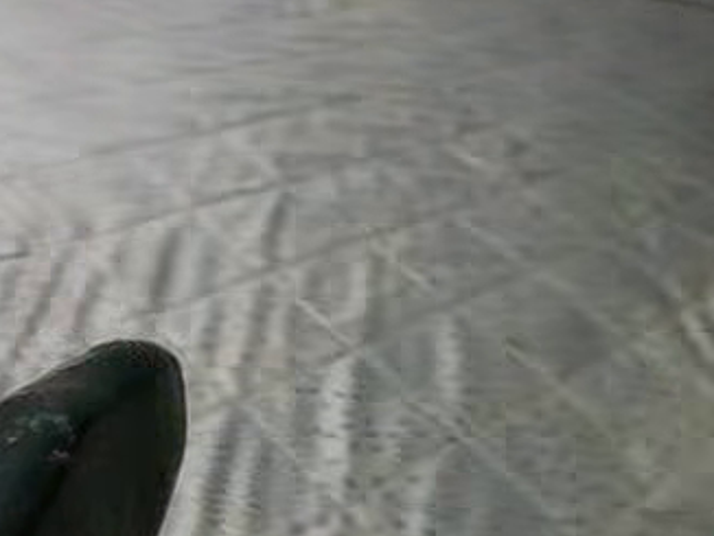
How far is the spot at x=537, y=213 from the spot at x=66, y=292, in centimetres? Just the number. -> 40.5
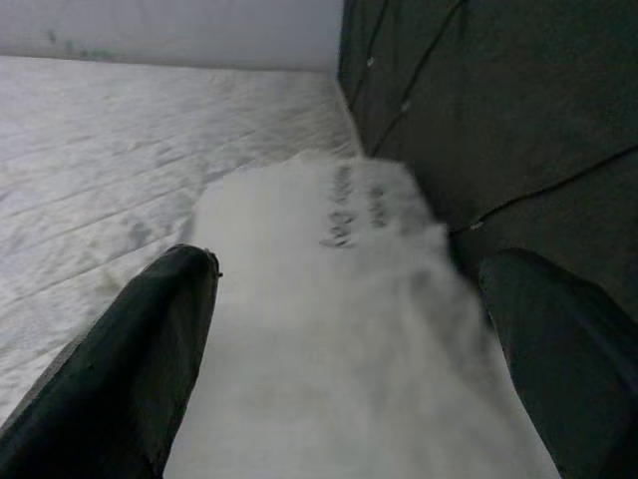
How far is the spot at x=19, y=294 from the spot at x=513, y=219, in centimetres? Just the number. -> 58.7
